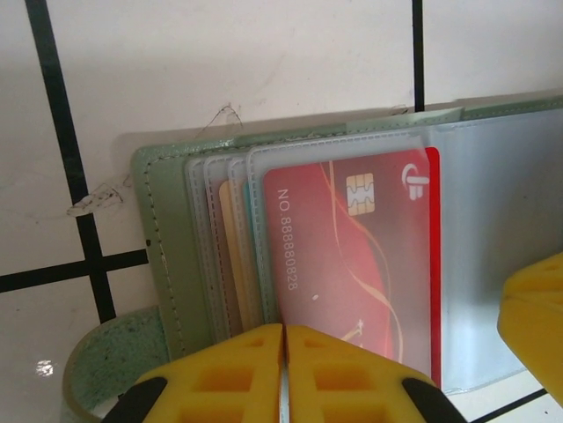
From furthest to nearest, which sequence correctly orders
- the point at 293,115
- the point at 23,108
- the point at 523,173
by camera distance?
1. the point at 523,173
2. the point at 293,115
3. the point at 23,108

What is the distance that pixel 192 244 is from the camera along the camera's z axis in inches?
3.53

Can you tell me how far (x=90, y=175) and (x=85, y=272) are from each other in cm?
2.4

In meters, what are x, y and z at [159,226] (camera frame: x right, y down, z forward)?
(-0.030, 0.003, 0.087)

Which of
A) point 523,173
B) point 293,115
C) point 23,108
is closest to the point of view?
point 23,108

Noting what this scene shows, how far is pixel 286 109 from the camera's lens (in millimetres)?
95

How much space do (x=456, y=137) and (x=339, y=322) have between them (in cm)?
6.6

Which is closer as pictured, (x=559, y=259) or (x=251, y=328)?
(x=251, y=328)

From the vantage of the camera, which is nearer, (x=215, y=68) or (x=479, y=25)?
(x=215, y=68)

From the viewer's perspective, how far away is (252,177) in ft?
0.28

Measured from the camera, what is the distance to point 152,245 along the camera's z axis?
0.286 feet

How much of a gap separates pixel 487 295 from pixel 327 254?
69 mm

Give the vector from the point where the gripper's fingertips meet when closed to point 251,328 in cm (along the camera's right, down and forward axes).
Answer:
(-0.9, -0.3, 0.0)

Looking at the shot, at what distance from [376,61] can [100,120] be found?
7.7 centimetres

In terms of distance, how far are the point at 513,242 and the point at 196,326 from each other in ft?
0.36

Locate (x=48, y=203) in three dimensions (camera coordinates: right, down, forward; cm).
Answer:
(-5.3, -0.2, 8.0)

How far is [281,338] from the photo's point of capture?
0.277 ft

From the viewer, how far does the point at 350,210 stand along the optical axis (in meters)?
0.09

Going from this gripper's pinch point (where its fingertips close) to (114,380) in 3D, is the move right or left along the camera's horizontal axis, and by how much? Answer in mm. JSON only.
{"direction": "left", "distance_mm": 45}

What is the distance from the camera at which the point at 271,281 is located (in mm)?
92

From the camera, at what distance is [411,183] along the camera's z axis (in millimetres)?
99

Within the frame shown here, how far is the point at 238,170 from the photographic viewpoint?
0.281ft

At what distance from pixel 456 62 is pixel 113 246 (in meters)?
0.12

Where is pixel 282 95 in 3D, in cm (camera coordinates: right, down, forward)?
(0.1, -3.2, 9.4)

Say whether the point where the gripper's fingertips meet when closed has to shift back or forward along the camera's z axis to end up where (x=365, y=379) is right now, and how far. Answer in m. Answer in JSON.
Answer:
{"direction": "back", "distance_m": 0.026}

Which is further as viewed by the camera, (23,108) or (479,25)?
(479,25)

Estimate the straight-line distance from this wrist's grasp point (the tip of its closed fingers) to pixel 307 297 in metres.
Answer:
0.01
